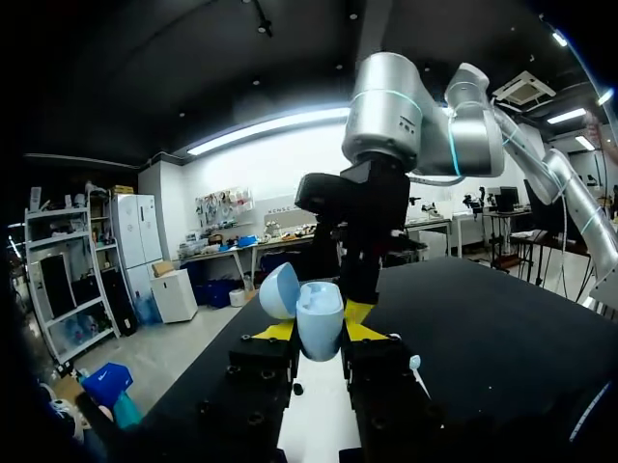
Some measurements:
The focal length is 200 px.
How far is point 425,209 from where the picture was taken? 2.30 meters
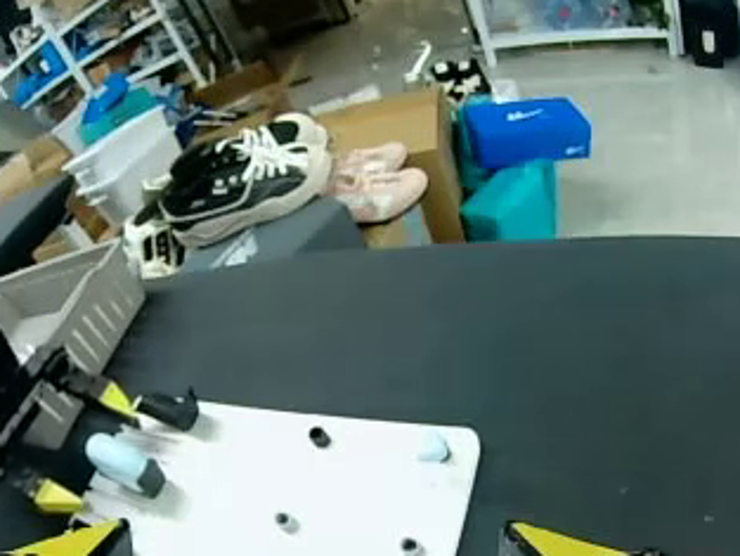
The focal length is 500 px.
How far is point 400,431 from where the picture was taken? 0.30 meters
